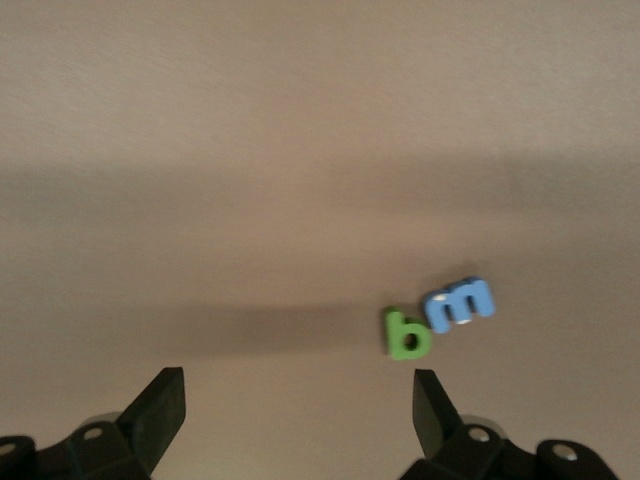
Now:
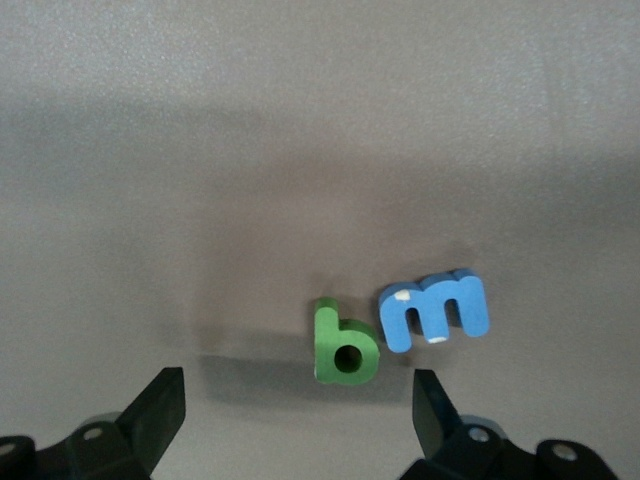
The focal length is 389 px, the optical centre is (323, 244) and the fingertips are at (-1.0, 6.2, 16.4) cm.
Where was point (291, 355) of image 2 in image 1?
[372, 345]
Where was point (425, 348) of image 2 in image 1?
[458, 328]
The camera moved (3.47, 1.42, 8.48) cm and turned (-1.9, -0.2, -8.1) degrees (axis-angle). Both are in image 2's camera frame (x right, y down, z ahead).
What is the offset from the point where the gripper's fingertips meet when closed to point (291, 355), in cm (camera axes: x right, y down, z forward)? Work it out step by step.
Match in image 1: (372, 345)
Lens distortion: small
Without the rotation = (372, 345) rotated by (1.9, 0.2, 8.1) degrees = (359, 337)
Parallax in x = 359 - 291 = 68 px
Pixels from centre = 359 - 323 = 36 px
Depth = (focal length * move right - pixels from centre * move ahead) / parallax = (389 * 3.47 - 36 * 8.48) / 68 = (1349.83 - 305.28) / 68 = 1044.55 / 68 = 15.4 cm
Right of the camera = (x - centre x) * depth / focal length = (291 - 323) * 15.4 / 389 = -1.3 cm
Down from the camera = (y - centre y) * depth / focal length = (355 - 244) * 15.4 / 389 = 4.4 cm
From the fingertips = (right, down, depth) - fingertips = (-1.3, 4.4, 15.4) - (-1.0, 6.2, 16.4) = (-0.3, -1.8, -1.0) cm
If I closed now, would that point be between the fingertips? no
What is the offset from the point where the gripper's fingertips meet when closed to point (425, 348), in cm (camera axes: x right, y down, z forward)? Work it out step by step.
Match in image 1: (458, 328)
Lens distortion: small, but the shift is too small to rely on once the turn is undone
Depth by eye: about 14.8 cm
Right of the camera = (x - centre x) * depth / focal length = (425 - 323) * 14.8 / 389 = 3.9 cm
Down from the camera = (y - centre y) * depth / focal length = (348 - 244) * 14.8 / 389 = 4.0 cm
From the fingertips = (right, down, depth) - fingertips = (3.9, 4.0, 14.8) - (-1.0, 6.2, 16.4) = (4.9, -2.2, -1.6) cm
If I closed now, would that point be between the fingertips? no
